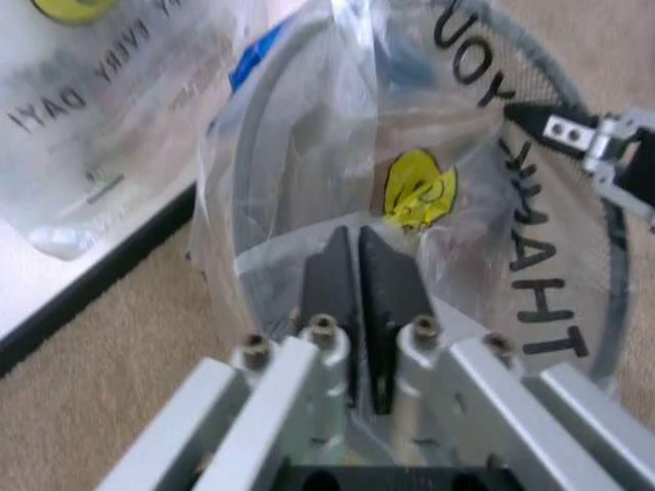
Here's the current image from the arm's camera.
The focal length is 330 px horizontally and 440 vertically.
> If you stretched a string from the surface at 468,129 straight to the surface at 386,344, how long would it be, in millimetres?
196 millimeters
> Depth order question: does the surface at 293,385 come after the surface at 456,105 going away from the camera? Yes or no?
No
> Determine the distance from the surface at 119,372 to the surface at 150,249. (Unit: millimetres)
153 millimeters
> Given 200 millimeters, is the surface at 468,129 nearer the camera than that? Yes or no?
No
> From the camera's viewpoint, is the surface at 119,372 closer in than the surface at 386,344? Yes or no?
No
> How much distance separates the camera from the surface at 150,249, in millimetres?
559 millimeters
